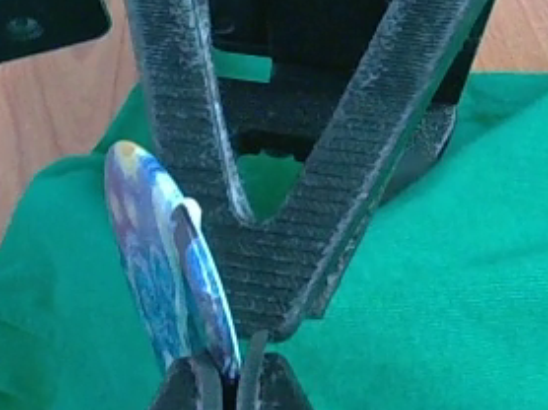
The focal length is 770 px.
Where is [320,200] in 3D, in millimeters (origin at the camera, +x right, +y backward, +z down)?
(6, -106, -1)

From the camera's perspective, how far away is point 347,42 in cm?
17.1

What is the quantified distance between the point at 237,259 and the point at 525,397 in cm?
12.6

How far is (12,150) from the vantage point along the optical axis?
0.272 metres

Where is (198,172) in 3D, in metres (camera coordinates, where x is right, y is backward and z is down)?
(-0.011, -0.108, -0.005)

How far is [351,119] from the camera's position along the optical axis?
10.7 centimetres

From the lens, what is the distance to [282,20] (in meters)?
0.165

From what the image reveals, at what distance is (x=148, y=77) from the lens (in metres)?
0.110

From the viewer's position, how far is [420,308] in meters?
0.218

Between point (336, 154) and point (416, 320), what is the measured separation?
120 mm

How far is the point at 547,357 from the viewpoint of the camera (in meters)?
0.208

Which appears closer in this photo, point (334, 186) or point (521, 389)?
point (334, 186)

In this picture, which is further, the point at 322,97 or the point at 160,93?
the point at 322,97

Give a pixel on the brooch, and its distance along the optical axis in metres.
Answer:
(170,273), 0.105 metres

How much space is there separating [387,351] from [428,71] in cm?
12.2

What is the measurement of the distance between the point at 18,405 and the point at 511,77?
18.2cm

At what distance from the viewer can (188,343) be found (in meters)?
0.106

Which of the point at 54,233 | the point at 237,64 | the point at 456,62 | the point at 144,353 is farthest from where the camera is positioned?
the point at 54,233
